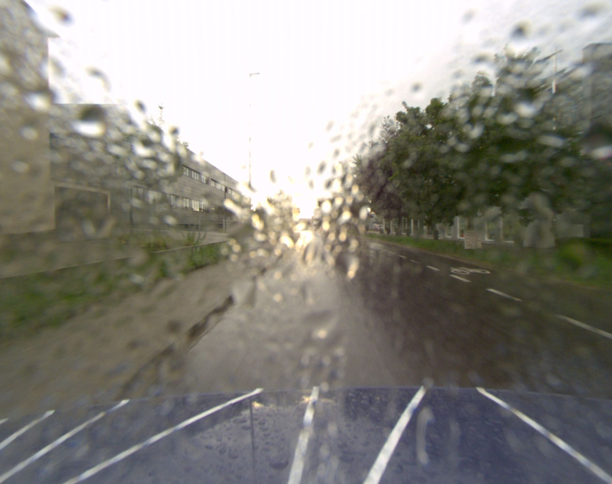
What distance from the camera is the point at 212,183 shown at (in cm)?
5085

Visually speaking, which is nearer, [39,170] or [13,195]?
[13,195]

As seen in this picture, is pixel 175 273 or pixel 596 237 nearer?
pixel 175 273

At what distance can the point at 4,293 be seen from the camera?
467 centimetres

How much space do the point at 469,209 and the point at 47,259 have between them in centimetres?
1392

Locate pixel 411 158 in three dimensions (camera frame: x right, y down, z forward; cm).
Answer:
(427, -338, 1253)

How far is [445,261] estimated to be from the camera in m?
13.0

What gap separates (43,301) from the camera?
16.6 feet

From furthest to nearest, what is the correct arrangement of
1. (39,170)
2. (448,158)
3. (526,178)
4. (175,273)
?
(39,170)
(448,158)
(526,178)
(175,273)

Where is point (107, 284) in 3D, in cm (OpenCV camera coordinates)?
(-384, 81, 638)

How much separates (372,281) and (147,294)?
228 inches

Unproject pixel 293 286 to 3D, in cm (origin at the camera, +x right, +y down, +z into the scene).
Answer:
(-32, 118, 870)

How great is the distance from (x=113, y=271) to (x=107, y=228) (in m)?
17.8

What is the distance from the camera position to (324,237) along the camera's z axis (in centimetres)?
7415

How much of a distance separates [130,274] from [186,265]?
2113 mm

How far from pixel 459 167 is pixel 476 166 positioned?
711 mm

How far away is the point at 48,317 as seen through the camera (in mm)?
4880

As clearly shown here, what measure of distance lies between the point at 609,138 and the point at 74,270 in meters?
19.8

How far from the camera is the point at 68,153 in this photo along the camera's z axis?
2596cm

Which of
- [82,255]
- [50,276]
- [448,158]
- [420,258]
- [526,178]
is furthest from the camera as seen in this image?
[420,258]

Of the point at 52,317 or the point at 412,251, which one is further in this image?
the point at 412,251

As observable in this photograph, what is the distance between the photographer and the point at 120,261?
28.2 feet

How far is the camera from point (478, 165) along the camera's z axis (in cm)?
1031
